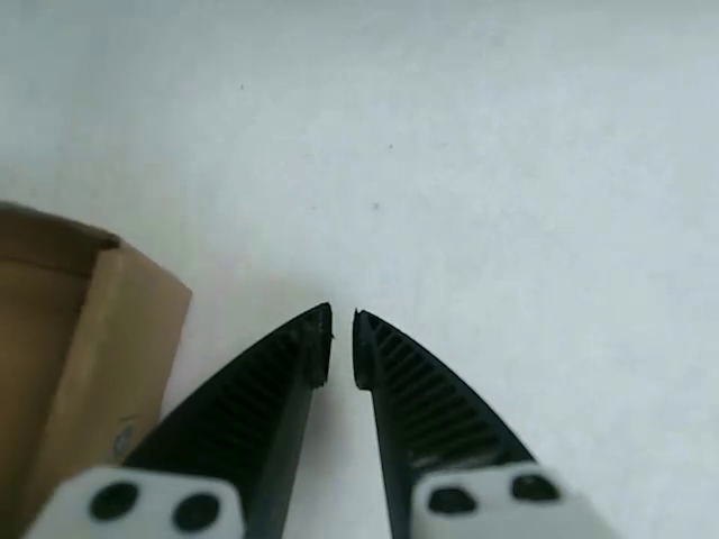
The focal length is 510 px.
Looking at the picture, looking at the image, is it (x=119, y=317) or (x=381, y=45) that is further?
(x=381, y=45)

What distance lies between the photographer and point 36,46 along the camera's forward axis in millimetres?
189

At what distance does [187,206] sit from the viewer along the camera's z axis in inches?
6.87

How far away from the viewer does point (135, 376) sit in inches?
5.14

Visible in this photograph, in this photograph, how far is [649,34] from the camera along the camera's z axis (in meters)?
0.206

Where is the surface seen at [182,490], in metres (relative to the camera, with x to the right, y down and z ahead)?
(-0.027, 0.032, 0.073)

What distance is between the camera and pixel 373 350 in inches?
4.87

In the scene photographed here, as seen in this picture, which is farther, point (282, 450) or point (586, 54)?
point (586, 54)

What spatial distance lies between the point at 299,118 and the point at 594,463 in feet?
0.502

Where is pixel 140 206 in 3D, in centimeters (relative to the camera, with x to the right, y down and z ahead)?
(-7.8, -2.2, 17.4)

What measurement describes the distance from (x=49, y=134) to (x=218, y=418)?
14.3 centimetres

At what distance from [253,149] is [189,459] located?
0.124 m

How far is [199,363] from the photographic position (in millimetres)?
160

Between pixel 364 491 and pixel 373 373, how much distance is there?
0.053 m

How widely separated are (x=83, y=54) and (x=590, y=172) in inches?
7.59

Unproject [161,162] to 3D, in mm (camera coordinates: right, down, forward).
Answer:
(-73, -38, 179)

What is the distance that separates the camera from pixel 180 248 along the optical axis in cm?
17.0

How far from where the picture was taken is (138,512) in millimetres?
69

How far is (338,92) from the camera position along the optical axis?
19.1 cm

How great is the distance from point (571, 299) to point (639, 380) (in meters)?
0.033

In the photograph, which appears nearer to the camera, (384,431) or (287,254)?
(384,431)
